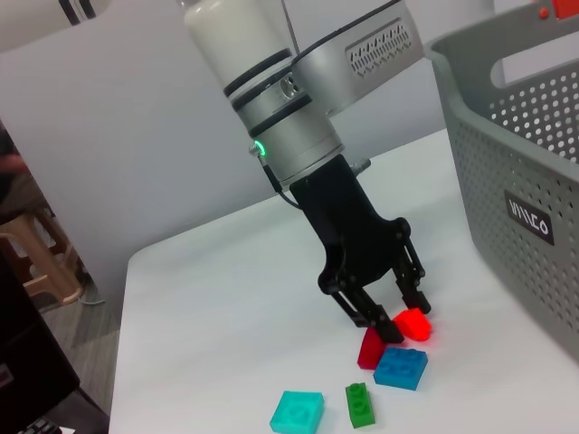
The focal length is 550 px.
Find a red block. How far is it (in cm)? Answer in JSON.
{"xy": [412, 325], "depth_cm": 43.5}
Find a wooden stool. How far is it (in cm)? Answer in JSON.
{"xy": [57, 280], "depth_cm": 202.4}
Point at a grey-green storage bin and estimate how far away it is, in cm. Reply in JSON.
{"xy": [513, 135], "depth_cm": 34.5}
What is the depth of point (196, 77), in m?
0.735
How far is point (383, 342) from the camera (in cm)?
43.9
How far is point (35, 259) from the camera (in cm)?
198.2
